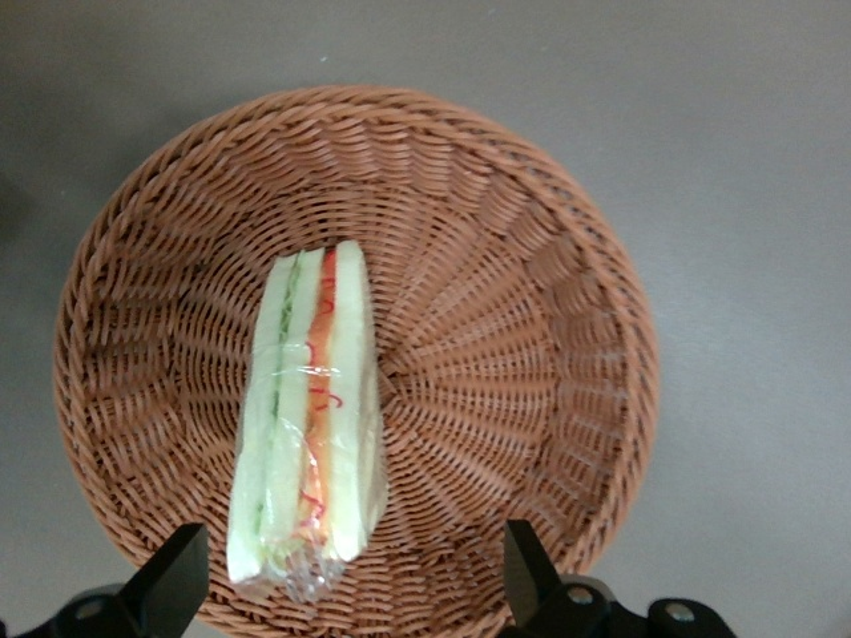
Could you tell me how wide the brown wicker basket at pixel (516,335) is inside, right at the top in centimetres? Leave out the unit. 26
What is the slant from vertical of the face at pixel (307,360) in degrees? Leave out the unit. 48
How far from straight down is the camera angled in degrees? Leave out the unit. 10
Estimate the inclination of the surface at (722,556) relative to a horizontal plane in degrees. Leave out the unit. 0
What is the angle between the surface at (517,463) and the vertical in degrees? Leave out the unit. 78
